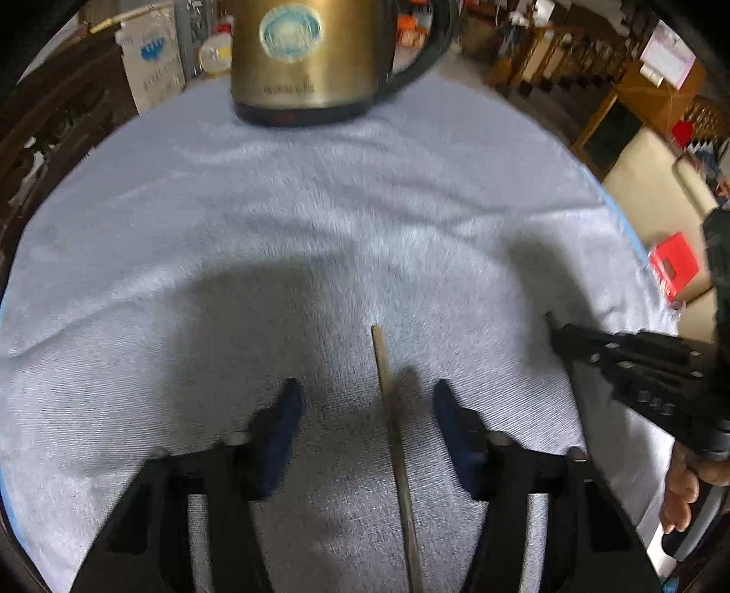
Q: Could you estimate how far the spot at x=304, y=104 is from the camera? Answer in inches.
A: 7.8in from the camera.
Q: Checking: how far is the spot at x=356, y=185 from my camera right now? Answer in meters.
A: Its depth is about 0.198m.
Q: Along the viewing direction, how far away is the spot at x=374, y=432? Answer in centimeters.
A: About 13.5cm.
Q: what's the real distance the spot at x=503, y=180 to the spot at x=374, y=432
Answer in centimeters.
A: About 25.6cm, straight-line.
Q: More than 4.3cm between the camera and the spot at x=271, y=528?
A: Yep
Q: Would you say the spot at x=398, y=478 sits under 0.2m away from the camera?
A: Yep
